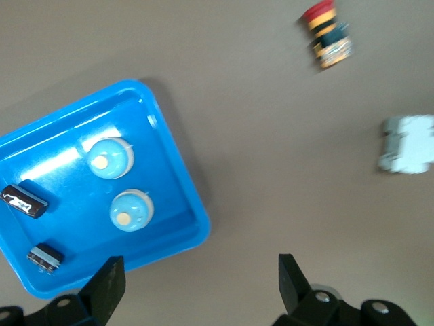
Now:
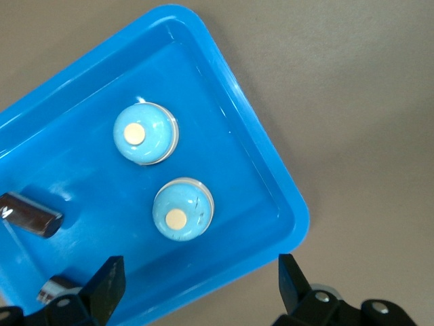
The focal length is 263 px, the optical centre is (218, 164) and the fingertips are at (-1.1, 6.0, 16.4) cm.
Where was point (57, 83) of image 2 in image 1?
[47, 121]
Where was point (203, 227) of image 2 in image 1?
[141, 224]
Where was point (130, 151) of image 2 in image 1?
[97, 172]
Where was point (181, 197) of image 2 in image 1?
[128, 205]
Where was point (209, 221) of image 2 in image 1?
[147, 220]
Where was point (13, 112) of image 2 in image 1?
[15, 135]
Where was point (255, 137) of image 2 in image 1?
[178, 172]
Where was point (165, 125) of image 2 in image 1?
[123, 155]
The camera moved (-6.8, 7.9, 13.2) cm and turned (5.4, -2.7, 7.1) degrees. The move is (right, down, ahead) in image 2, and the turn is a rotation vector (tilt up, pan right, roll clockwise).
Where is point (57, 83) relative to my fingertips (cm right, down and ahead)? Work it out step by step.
Same point in image 1: (47, 121)
Lens distortion: small
Without the rotation = (47, 121) rotated by (-5.4, 2.7, -7.1) degrees = (63, 167)
Shift in y = 167 - 83 = 84 px
Pixels from centre = 167 - 164 = 3 px
Depth = (focal length * move down - pixels from centre * move ahead) / shift = (263 * 7.9 - 3 * 13.2) / 84 = (2077.7 - 39.6) / 84 = 2038.1 / 84 = 24.3 cm
Right of the camera = (x - centre x) * depth / focal length = (57 - 218) * 24.3 / 263 = -14.9 cm
Down from the camera = (y - centre y) * depth / focal length = (83 - 164) * 24.3 / 263 = -7.5 cm
Offset = (right, down, depth) - fingertips = (-14.9, -7.5, 24.3) - (-1.1, 6.0, 16.4) = (-13.8, -13.5, 7.9) cm
Between the fingers? no
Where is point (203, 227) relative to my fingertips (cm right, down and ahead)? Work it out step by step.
Same point in image 1: (141, 224)
Lens distortion: small
Without the rotation = (141, 224) rotated by (-5.4, 2.7, -7.1) degrees = (162, 258)
Shift in x = 162 - 203 = -41 px
Pixels from centre = 162 - 218 = -56 px
Depth = (focal length * move right - pixels from centre * move ahead) / shift = (263 * (-6.8) - (-56) * 13.2) / (-41) = (-1788.4 - (-739.2)) / (-41) = -1049.2 / (-41) = 25.6 cm
Right of the camera = (x - centre x) * depth / focal length = (203 - 218) * 25.6 / 263 = -1.5 cm
Down from the camera = (y - centre y) * depth / focal length = (227 - 164) * 25.6 / 263 = 6.1 cm
Offset = (right, down, depth) - fingertips = (-1.5, 6.1, 25.6) - (-1.1, 6.0, 16.4) = (-0.4, 0.1, 9.2) cm
Between the fingers? no
